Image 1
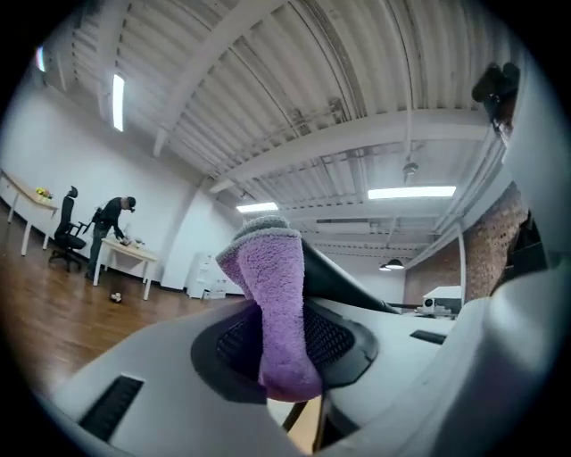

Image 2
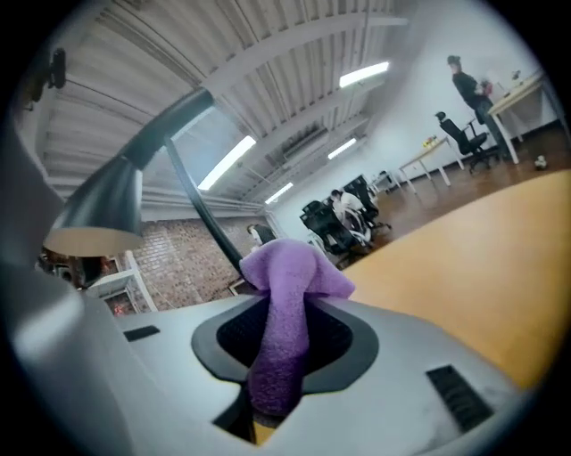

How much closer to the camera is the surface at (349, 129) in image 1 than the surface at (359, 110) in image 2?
180 centimetres
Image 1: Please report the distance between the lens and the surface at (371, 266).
450 centimetres
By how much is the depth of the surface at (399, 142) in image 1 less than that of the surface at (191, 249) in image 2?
84 centimetres
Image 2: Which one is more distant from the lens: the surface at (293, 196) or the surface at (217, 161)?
the surface at (293, 196)
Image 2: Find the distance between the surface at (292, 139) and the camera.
306 centimetres
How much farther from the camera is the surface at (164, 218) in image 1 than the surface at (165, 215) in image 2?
41 centimetres
